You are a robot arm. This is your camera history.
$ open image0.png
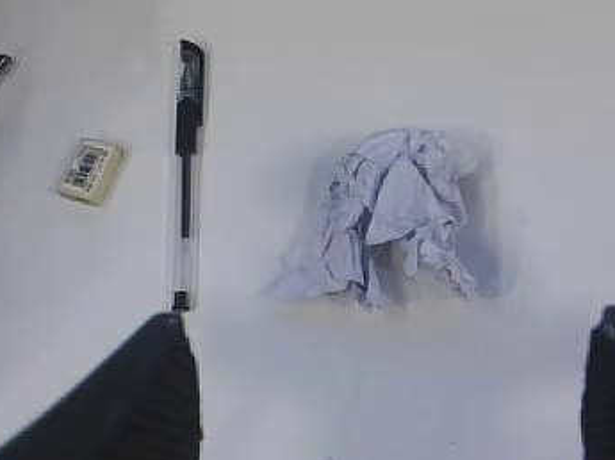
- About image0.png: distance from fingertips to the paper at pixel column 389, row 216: 0.26 meters
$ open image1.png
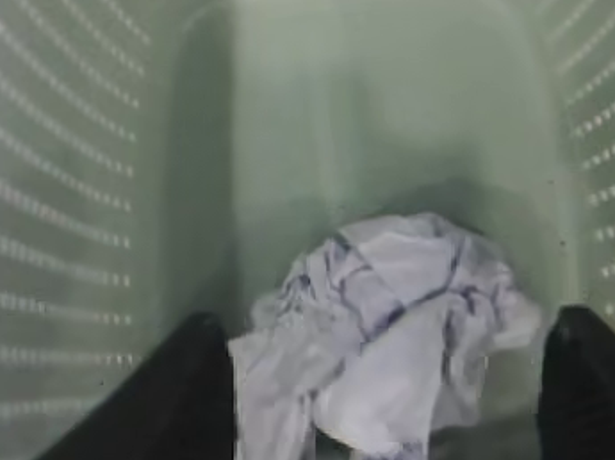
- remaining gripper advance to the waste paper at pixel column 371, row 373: 0.06 meters
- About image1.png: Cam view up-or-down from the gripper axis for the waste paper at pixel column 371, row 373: down
